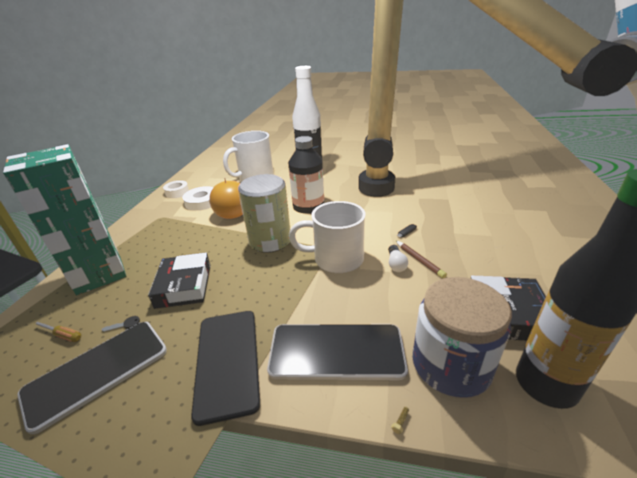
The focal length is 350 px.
Checking: how far is the mug at (250, 154) from my camera right now? Answer: 763 mm
Could you estimate how far the phone at (87, 376) is from the camera? Answer: 391 mm
Depth difference? the spot at pixel (239, 284) vs. the spot at pixel (72, 370). Answer: 120 mm
Which is nearest the camera out of the box at (180, 281) and the spot at pixel (568, 358)? Answer: the spot at pixel (568, 358)
